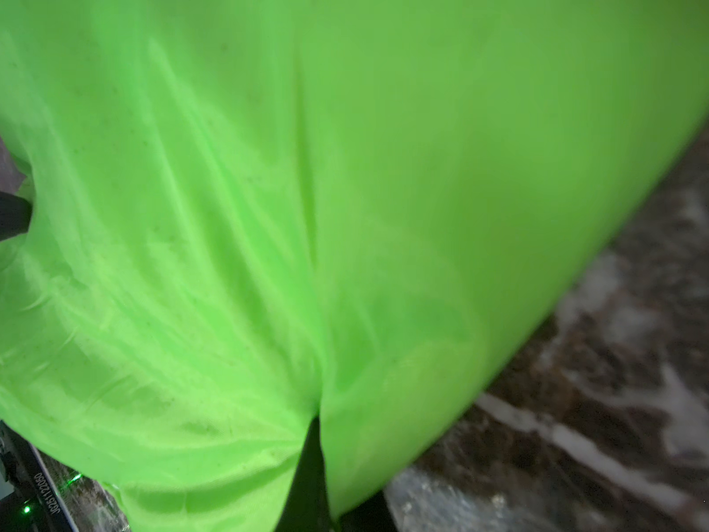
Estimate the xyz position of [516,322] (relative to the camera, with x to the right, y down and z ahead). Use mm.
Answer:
(38, 13, 75)

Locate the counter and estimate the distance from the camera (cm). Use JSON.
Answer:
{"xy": [642, 368], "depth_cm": 6.7}

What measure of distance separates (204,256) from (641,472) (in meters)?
0.12

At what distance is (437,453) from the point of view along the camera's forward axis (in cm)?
8.9

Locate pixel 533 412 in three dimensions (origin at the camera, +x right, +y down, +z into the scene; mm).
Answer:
(43, 33, 76)

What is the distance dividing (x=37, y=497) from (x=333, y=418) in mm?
400

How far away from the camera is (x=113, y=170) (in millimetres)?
92

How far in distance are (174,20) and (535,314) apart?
113 millimetres

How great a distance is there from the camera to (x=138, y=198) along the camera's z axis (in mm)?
91

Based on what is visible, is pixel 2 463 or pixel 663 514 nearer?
pixel 663 514

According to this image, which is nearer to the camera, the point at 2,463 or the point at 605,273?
the point at 605,273

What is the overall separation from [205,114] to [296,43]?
2.9 cm

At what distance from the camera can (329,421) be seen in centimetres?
8.7

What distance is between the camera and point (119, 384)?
11.3cm

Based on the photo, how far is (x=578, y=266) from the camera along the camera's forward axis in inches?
2.71

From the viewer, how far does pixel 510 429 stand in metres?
0.08

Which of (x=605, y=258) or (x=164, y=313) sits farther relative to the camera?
(x=164, y=313)

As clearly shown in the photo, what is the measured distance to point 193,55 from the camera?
73 mm

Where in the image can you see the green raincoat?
(274, 230)
